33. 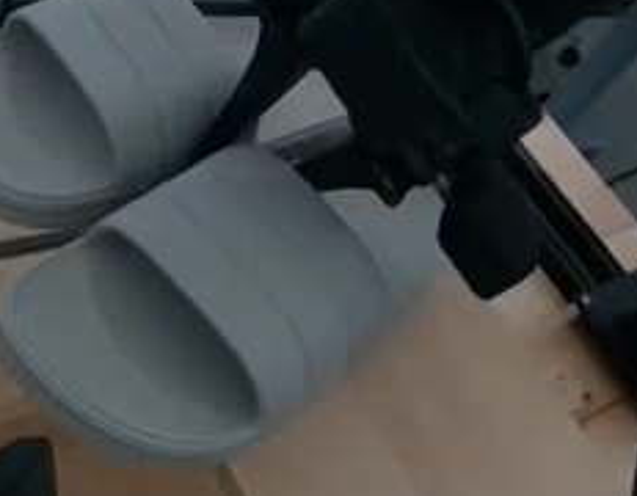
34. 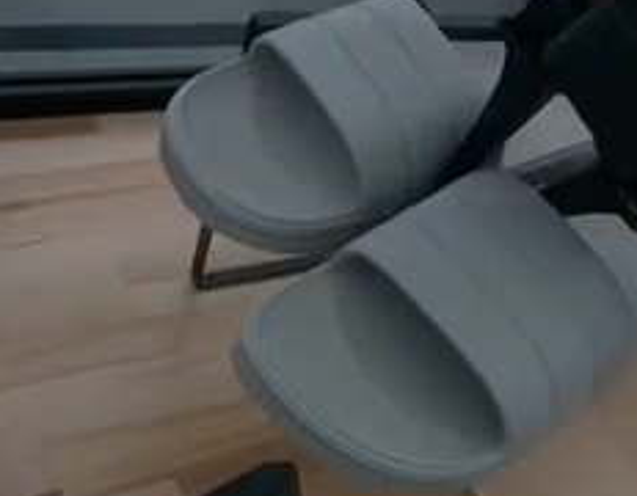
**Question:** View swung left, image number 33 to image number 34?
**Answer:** Yes.

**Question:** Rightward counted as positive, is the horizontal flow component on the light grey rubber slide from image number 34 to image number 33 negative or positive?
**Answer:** Negative.

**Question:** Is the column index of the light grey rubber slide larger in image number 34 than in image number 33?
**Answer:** Yes.

